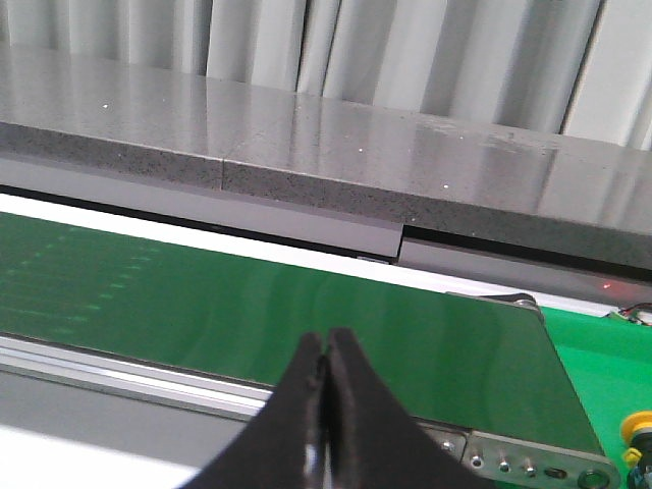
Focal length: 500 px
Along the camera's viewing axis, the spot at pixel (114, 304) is 0.338 meters out.
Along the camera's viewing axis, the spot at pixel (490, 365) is 0.332 meters out.
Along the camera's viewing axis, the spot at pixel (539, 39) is 1.074 meters out.
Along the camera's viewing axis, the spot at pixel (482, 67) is 1.083 meters out.
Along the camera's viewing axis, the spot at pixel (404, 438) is 0.072 meters out.
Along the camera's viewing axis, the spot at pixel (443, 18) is 1.027 meters out.
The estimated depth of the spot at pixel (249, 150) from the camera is 0.630 meters.
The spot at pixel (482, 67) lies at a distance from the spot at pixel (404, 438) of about 1.131 meters.
